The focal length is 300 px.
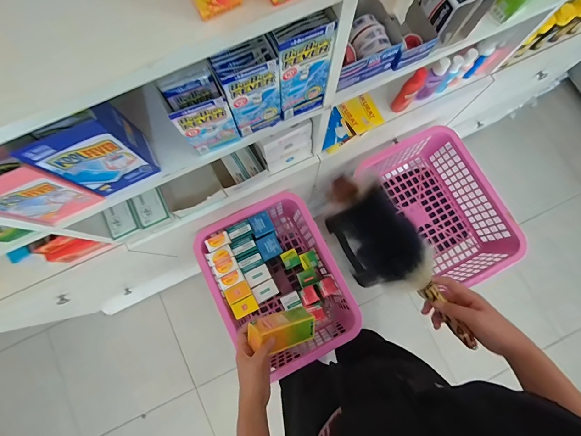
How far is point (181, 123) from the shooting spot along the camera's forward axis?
0.386 metres

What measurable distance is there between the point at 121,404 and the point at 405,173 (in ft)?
4.755

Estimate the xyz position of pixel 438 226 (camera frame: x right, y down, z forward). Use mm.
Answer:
(448, 27, 905)

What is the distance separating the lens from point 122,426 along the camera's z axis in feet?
4.099

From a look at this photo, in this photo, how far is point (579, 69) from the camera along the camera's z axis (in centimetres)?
134.0

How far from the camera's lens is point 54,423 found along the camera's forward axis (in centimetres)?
123.0

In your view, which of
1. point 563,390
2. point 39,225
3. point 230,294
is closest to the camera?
point 563,390

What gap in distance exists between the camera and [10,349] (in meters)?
1.237

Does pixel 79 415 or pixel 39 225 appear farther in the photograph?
pixel 79 415

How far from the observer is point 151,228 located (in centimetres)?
65.8

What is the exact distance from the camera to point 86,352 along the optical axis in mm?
1290

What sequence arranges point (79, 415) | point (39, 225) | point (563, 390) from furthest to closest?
point (79, 415), point (39, 225), point (563, 390)

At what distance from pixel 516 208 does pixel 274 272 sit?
63.28 inches

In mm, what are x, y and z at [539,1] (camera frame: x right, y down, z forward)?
(435, -378, 521)

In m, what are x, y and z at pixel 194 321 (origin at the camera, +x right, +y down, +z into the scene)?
(-0.437, 0.470, 1.354)

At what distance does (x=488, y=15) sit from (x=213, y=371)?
1467 millimetres

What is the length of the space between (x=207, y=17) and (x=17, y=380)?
1.654m

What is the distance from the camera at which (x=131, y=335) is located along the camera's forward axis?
51.00 inches

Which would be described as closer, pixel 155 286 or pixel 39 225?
pixel 39 225

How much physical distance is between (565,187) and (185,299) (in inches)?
75.64

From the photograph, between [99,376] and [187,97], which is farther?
[99,376]

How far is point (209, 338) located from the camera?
1364 mm

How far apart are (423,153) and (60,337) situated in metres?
1.621
